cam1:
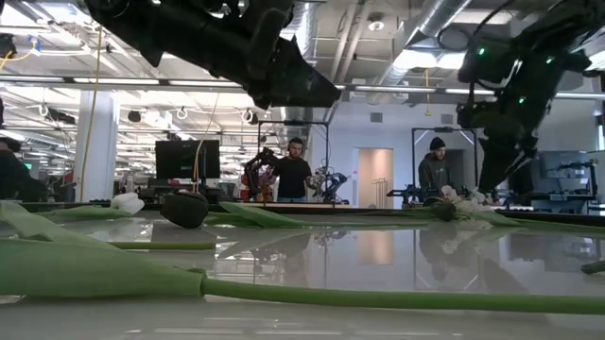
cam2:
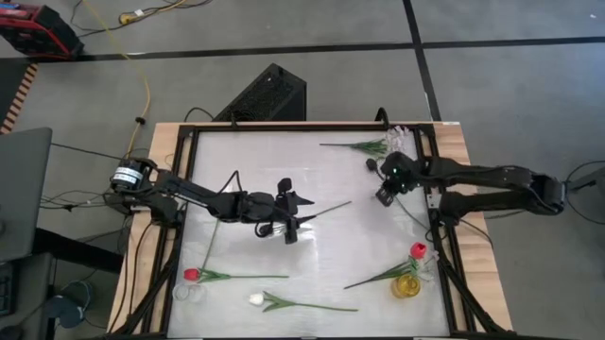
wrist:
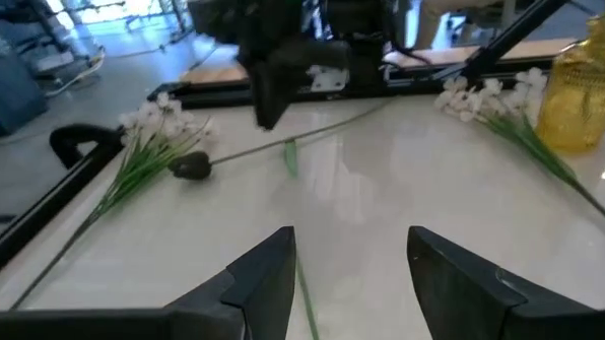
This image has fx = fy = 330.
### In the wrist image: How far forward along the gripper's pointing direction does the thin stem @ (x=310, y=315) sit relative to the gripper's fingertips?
roughly 11.8 centimetres

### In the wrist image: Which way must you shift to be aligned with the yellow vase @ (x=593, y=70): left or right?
right

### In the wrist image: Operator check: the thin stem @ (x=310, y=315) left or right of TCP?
left

